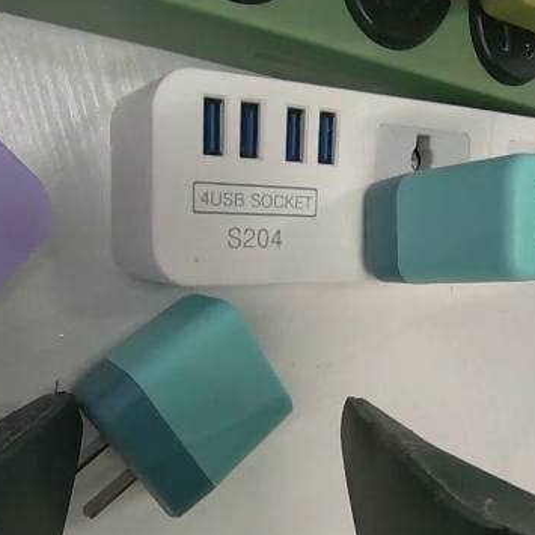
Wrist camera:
**Question:** From the camera's angle, does the teal adapter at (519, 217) head right if it's pushed away from the green power strip?
[1] yes
[2] no
**Answer:** [1]

**Question:** Pushing the green power strip from its left side in the image, would it travel toward the middle or the edge of the photo?
[1] the middle
[2] the edge
**Answer:** [2]

**Question:** Turn the image upside down: which of the teal adapter or the green power strip would now appear higher?
[1] the green power strip
[2] the teal adapter
**Answer:** [2]

